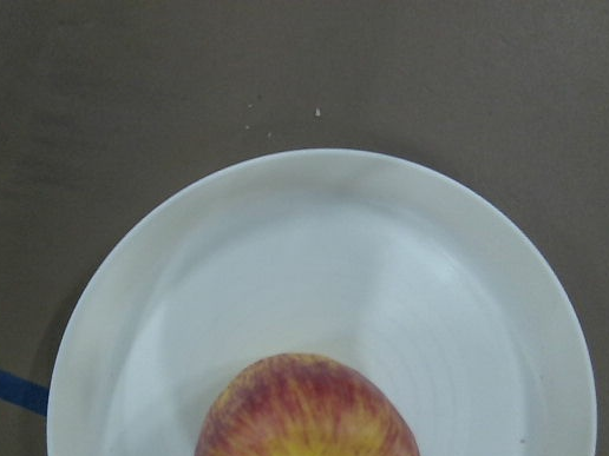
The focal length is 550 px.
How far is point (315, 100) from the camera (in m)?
0.201
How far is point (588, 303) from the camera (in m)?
0.205
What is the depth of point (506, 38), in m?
0.202
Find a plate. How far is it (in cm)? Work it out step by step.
Pixel: (358, 258)
Endpoints: (57, 357), (588, 357)
Apparent size = 588 − 57 = 531 px
Actual size ≈ 18.7 cm
Depth = focal length × actual size / apparent size = 550 × 18.7 / 531 = 19.4 cm
